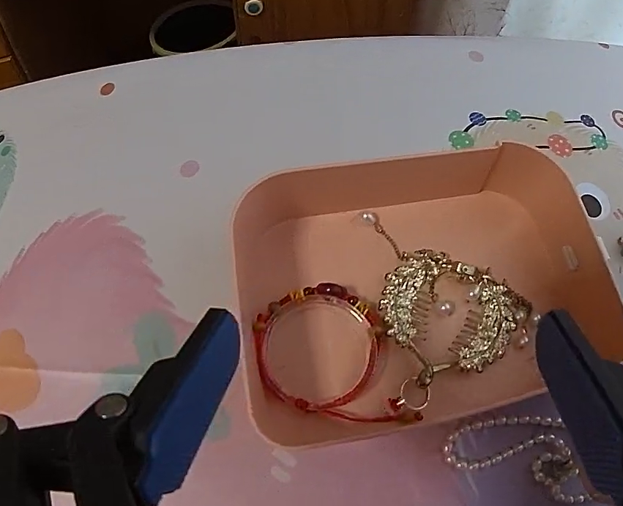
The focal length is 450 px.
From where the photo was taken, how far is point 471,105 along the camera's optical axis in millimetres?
294

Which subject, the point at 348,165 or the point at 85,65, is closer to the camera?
the point at 348,165

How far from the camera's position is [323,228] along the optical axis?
253 mm

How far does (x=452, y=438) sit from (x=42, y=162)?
1.031 ft

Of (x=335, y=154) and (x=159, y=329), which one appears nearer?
(x=159, y=329)

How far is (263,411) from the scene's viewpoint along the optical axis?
0.19 metres

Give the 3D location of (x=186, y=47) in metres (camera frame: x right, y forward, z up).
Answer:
(-0.316, 0.974, 0.478)

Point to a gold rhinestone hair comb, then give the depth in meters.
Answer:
[450, 310], 0.228 meters

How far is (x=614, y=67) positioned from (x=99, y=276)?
0.45 metres

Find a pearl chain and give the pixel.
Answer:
(501, 442)

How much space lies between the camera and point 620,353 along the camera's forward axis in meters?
0.18

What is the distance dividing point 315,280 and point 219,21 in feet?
3.24

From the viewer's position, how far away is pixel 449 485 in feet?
0.63

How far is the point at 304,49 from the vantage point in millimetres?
320

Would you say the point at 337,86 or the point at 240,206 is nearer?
the point at 240,206

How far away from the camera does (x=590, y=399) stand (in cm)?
7.5

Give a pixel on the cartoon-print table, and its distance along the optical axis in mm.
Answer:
(312, 98), 298 mm

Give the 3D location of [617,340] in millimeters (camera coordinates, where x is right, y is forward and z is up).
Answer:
(146, 180, -48)

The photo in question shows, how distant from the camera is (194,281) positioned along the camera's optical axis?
0.24 metres

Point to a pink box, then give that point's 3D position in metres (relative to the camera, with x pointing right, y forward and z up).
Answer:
(560, 201), at (0.134, 0.216, 0.026)

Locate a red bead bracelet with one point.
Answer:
[312, 347]

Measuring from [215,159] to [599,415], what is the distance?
0.834ft
